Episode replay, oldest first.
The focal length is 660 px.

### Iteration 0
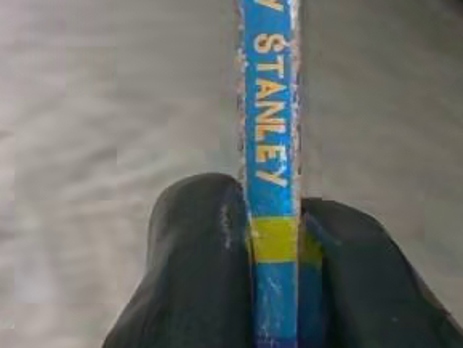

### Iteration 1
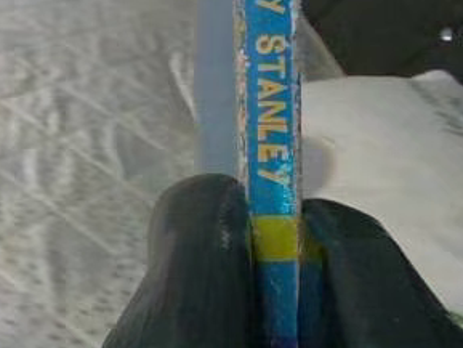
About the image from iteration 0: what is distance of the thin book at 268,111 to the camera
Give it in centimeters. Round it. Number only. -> 9
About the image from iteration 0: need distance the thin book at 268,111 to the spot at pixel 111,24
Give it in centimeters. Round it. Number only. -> 86
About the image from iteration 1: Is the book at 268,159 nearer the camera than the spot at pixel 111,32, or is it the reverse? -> book at 268,159
